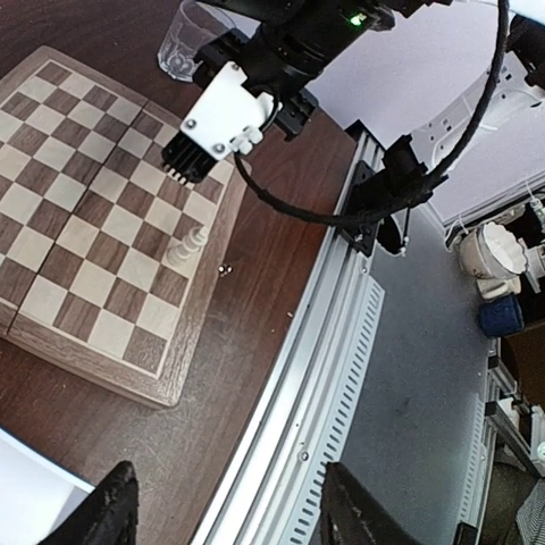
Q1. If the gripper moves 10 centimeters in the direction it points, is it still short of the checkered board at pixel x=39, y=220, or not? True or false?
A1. true

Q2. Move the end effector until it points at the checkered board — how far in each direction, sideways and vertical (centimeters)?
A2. left: 15.5 centimeters, up: 1.7 centimeters

